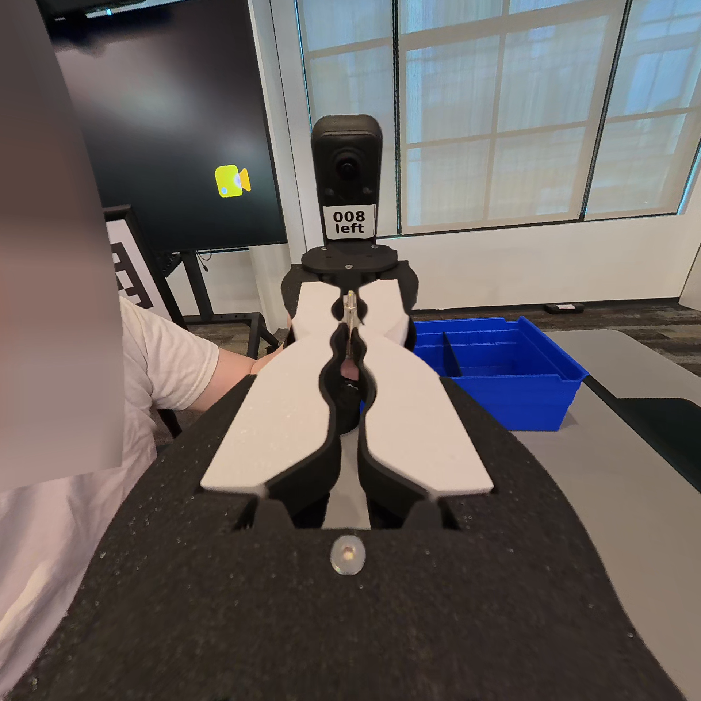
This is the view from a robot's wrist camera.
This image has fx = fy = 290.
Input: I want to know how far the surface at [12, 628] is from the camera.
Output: 0.22 m
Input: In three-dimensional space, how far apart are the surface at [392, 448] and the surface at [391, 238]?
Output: 2.87 m
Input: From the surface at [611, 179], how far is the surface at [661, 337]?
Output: 1.33 m
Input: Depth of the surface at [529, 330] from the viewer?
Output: 0.52 m
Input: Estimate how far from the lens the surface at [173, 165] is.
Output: 1.46 m
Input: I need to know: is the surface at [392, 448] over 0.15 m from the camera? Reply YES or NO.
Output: NO
